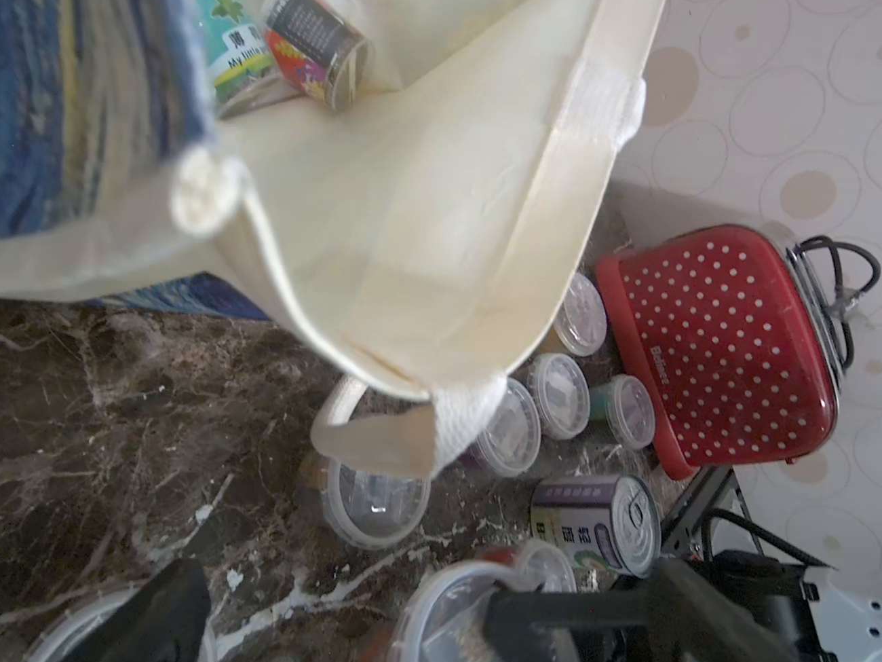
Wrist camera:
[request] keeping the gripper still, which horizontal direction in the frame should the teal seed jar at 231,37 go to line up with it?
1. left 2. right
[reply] 2. right
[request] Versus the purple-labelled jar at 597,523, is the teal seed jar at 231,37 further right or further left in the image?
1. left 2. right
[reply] 1. left
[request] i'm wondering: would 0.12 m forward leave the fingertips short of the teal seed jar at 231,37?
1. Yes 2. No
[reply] 1. Yes
